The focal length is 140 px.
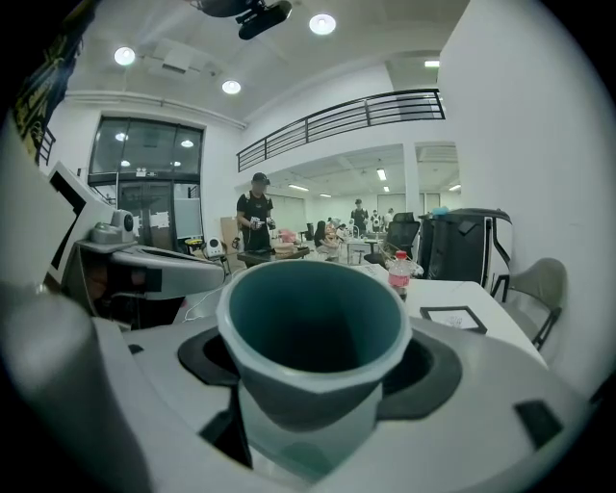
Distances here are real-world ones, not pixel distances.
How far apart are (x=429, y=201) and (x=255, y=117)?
7.74 metres

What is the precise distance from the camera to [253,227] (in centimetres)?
152.4

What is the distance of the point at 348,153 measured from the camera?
267.4 cm

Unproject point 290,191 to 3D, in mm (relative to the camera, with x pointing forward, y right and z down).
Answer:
(6538, -1036, -2422)

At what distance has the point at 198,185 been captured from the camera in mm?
3942

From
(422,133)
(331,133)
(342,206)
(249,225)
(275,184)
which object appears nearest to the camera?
(249,225)

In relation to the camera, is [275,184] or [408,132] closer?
[408,132]

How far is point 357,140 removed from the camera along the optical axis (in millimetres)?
2469

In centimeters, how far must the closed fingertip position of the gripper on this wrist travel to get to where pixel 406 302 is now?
42.0

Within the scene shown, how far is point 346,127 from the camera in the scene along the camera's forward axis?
8.679 ft

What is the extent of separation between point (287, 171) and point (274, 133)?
1.27m

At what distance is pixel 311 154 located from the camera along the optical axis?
119.62 inches

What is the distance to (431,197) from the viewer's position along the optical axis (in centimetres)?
522.7

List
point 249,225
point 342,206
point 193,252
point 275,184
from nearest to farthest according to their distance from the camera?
point 249,225 < point 193,252 < point 275,184 < point 342,206

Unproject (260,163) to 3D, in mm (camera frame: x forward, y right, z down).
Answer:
(3953, -1574, -2415)

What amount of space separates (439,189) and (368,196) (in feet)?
10.42

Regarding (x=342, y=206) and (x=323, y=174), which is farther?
(x=342, y=206)

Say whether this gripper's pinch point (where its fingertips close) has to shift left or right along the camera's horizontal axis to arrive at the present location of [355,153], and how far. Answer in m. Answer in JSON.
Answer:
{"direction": "right", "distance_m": 0.890}

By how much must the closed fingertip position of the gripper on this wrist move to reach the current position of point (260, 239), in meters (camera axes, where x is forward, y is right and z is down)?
(1.574, -0.614, -0.098)

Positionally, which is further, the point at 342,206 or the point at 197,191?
the point at 342,206

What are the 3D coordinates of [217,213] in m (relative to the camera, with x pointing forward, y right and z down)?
(4.296, -3.169, -0.990)

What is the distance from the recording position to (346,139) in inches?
101.75

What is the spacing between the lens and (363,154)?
2.97 m

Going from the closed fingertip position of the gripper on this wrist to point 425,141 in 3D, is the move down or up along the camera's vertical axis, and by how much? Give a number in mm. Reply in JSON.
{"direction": "up", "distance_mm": 1803}

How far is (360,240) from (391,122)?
240.5cm

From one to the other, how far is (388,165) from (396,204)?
10.055 feet

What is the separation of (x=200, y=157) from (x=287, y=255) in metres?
5.17
